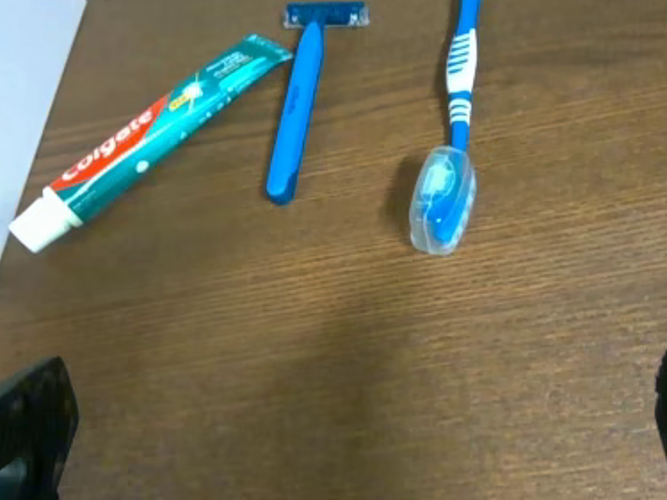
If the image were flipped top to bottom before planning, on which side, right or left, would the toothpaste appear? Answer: Left
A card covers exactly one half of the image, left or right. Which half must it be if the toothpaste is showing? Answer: Right
